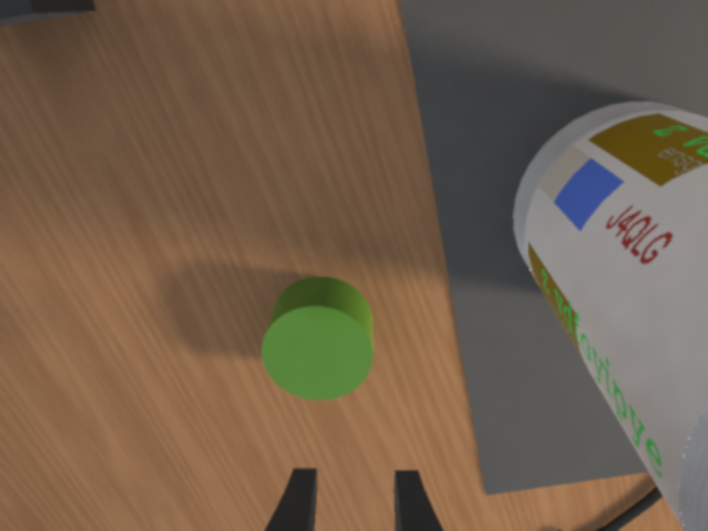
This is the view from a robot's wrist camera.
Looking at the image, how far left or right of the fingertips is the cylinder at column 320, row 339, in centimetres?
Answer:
left: 1.1 cm
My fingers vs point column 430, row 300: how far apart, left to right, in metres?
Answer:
right: 0.024 m
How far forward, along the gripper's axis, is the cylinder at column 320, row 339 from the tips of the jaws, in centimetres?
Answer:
4.1 cm
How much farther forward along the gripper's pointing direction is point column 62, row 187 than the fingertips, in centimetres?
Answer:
6.2 cm
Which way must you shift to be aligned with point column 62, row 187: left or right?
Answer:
left
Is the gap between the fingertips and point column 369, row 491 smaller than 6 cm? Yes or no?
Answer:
no
